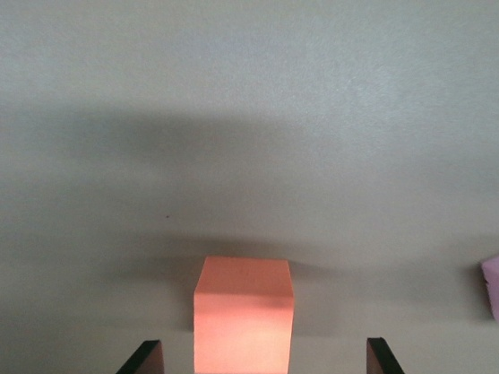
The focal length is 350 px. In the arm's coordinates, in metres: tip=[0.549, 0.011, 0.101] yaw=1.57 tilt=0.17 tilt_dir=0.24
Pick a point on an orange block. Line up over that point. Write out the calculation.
Orange block: at (244, 307)
Going straight down, the gripper lands at: (266, 280)
Gap right in the picture: about -0.014 m
Gap up in the picture: about -0.010 m
Picture right, in the arm's axes = (cos(yaw), sin(yaw)) = (cos(1.57), sin(1.57)) = (0.001, 1.000)
Picture up, in the arm's axes = (-sin(yaw), cos(yaw)) = (-1.000, 0.001)
Move = gap right * picture right + gap up * picture up = -0.014 * (0.001, 1.000) + (-0.010) * (-1.000, 0.001) = (0.010, -0.014) m
New position = tip + move = (0.549, 0.011) + (0.010, -0.014) = (0.559, -0.003) m
Length of the move = sqrt(0.010^2 + (-0.014)^2) = 0.017 m
Lined up before moving (within 0.02 m)? 0.017 < 0.02, so yes
